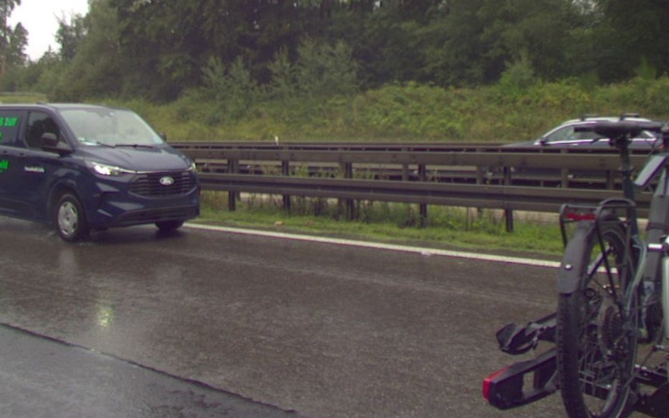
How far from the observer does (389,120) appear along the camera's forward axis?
42540 millimetres

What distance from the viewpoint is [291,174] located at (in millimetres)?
13197

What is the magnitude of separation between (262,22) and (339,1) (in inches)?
467

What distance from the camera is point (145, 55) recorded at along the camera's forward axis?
69.7 metres

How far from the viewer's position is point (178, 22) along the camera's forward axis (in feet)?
201

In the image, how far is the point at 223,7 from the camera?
55.6 metres

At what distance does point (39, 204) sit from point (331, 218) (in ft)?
15.4

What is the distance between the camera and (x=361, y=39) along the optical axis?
56.9m

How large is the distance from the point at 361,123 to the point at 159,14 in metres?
25.9

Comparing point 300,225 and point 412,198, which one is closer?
point 412,198

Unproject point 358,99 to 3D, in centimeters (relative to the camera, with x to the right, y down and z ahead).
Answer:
(154, -662, 4801)

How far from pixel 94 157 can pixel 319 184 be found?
11.5 ft

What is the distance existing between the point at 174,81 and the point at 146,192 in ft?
169

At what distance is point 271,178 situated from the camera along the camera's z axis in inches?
503

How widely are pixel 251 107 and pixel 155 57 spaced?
19413mm

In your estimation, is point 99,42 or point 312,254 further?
point 99,42

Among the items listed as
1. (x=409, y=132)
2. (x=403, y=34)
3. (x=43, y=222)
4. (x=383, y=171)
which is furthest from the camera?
(x=403, y=34)

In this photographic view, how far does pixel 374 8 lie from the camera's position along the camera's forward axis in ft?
173

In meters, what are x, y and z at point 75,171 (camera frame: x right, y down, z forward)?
(-3.66, -0.50, 10.63)

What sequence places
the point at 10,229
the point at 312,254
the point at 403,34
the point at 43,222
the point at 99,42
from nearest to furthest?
the point at 43,222
the point at 10,229
the point at 312,254
the point at 403,34
the point at 99,42

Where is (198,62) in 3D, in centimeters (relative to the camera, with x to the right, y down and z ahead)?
(-1133, -1175, 6272)

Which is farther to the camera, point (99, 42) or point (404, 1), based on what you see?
point (99, 42)

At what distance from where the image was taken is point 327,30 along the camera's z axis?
188ft
